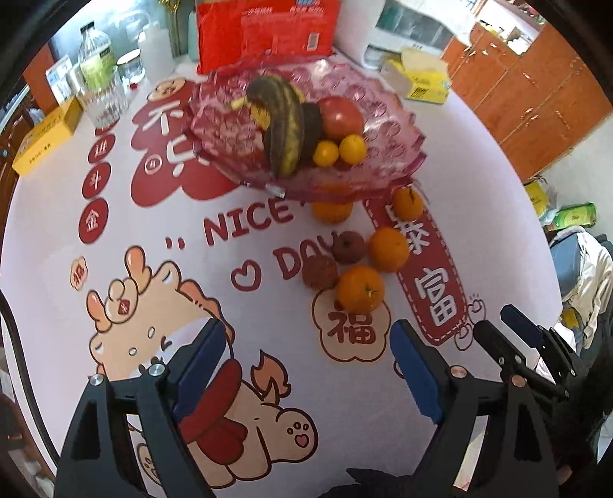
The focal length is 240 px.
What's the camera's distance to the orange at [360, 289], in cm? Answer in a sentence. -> From where the picture was taken, the orange at [360, 289] is about 20 cm away.
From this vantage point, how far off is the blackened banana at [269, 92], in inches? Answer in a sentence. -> Along the camera's viewing axis, the blackened banana at [269, 92] is 7 in out.
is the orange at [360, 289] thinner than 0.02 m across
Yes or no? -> no
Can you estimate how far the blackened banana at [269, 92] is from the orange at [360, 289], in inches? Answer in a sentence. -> A straight line from the orange at [360, 289] to the blackened banana at [269, 92] would be 8 in long.
